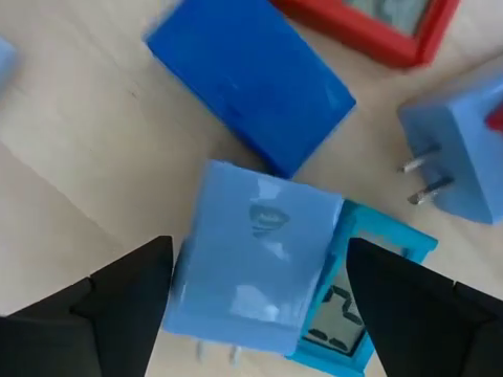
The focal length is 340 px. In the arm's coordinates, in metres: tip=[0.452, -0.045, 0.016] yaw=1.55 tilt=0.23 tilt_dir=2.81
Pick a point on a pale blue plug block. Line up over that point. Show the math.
Pale blue plug block: at (250, 268)
Going straight down, the gripper lands at: (258, 250)
Gap right in the picture ~ -0.004 m
Gap up in the picture ~ -0.002 m
Picture right, in the arm's axes = (cos(yaw), sin(yaw)) = (cos(1.55), sin(1.55)) = (0.021, 1.000)
Picture up, in the arm's axes = (-sin(yaw), cos(yaw)) = (-1.000, 0.021)
Move = gap right * picture right + gap up * picture up = -0.004 * (0.021, 1.000) + (-0.002) * (-1.000, 0.021) = (0.002, -0.004) m
Goal = tip + move = (0.452, -0.045) + (0.002, -0.004) = (0.454, -0.049) m
Distance to move = sqrt(0.002**2 + (-0.004)**2) = 0.004 m
Lined up before moving (within 0.02 m)? 0.004 < 0.02, so yes
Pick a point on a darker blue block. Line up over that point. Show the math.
Darker blue block: at (250, 84)
Going straight down, the gripper lands at: (258, 250)
Gap right in the picture ~ -0.002 m
Gap up in the picture ~ 0.052 m
Picture right, in the arm's axes = (cos(yaw), sin(yaw)) = (cos(1.55), sin(1.55)) = (0.021, 1.000)
Picture up, in the arm's axes = (-sin(yaw), cos(yaw)) = (-1.000, 0.021)
Move = gap right * picture right + gap up * picture up = -0.002 * (0.021, 1.000) + 0.052 * (-1.000, 0.021) = (-0.052, -0.001) m
Goal = tip + move = (0.452, -0.045) + (-0.052, -0.001) = (0.400, -0.046) m
Distance to move = sqrt((-0.052)**2 + (-0.001)**2) = 0.052 m
Lined up before moving (within 0.02 m)? 0.052 >= 0.02, so no
